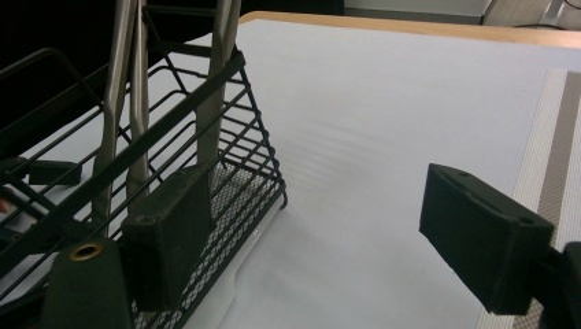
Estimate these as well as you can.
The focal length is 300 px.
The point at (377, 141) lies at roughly 10.5 inches from the camera.
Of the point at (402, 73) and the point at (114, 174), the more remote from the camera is the point at (402, 73).
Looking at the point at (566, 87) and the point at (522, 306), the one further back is the point at (566, 87).
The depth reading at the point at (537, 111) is 10.0 inches.
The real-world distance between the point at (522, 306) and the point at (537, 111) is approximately 10.2 inches.
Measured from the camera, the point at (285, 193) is 9.2 inches away.
